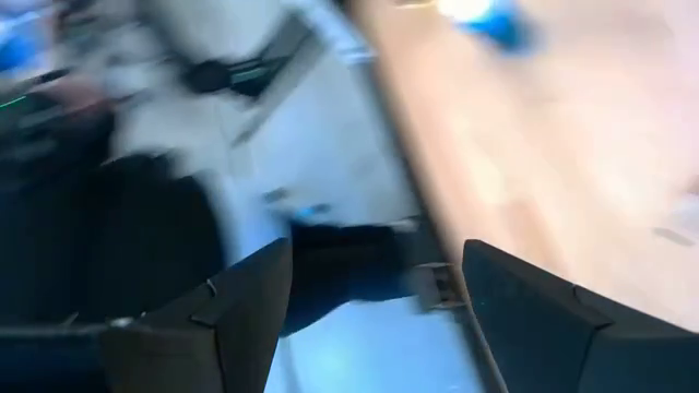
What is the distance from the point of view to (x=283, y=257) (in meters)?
0.095

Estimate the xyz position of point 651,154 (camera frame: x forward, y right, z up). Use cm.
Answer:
(27.0, 23.3, 3.1)

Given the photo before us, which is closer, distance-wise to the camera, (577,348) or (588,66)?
(577,348)

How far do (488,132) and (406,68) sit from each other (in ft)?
0.462

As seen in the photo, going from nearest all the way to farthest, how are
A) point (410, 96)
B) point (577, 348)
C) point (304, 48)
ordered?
point (577, 348), point (410, 96), point (304, 48)

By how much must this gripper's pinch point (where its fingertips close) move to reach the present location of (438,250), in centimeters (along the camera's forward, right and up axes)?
(28.4, 9.0, -4.4)

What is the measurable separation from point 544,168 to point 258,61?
0.530 meters

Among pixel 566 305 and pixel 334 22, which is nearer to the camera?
pixel 566 305

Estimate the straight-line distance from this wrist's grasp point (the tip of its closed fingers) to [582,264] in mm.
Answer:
272

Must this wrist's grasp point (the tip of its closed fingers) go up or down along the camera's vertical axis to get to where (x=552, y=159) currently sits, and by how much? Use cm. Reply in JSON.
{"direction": "up", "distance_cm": 5.0}

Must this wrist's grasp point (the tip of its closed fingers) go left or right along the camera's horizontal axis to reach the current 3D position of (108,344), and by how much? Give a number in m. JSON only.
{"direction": "left", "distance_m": 0.035}

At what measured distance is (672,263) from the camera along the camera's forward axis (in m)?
0.260

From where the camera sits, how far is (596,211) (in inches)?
11.59

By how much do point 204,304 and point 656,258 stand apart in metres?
0.330

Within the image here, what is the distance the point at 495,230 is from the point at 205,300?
33.8cm

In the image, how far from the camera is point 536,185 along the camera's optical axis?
328 mm

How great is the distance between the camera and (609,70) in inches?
11.44

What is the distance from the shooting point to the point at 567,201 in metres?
0.310

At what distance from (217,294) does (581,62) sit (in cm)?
35.5

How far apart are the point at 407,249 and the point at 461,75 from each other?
198 mm

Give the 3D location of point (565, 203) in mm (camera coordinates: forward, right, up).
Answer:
(311, 192, -8)

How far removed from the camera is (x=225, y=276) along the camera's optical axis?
0.078 meters

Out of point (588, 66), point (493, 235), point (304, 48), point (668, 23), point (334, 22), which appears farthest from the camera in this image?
point (304, 48)

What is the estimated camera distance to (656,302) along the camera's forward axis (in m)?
0.266

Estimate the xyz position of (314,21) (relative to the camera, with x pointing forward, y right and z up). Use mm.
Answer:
(480, -46, 235)

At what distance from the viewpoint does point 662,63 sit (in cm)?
26.8
